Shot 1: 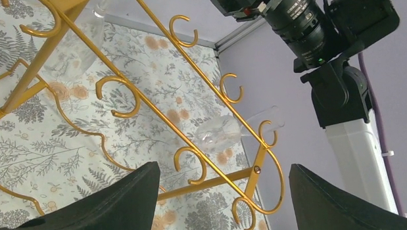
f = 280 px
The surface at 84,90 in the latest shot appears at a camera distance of 57.3cm.
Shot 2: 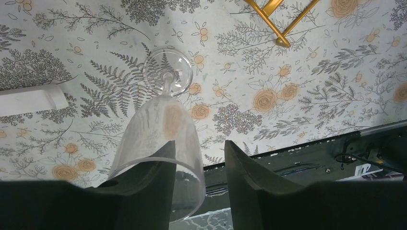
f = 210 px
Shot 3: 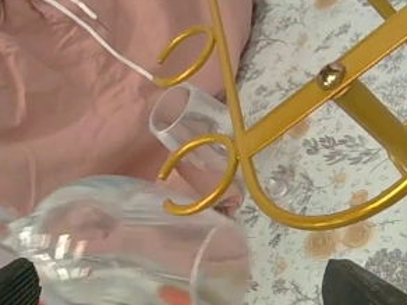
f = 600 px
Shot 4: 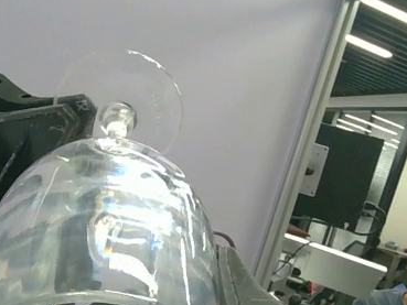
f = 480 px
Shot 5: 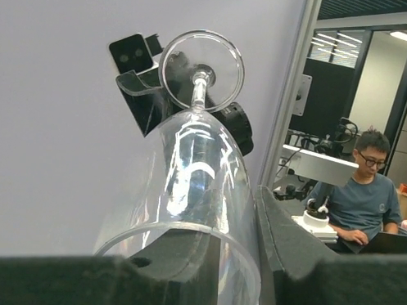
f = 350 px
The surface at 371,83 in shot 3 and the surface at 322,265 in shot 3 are 21.2cm apart.
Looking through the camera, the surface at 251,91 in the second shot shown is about 32.1cm away.
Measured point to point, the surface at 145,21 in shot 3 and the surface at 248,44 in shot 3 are 20.3cm apart.
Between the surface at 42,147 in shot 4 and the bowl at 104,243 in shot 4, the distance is 16.7cm.
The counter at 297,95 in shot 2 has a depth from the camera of 33.7cm.
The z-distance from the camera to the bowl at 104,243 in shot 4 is 11.0cm.
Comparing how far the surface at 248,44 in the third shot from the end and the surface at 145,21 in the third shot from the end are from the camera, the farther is the surface at 248,44 in the third shot from the end.
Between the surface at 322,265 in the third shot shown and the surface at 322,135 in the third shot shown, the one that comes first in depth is the surface at 322,265 in the third shot shown.
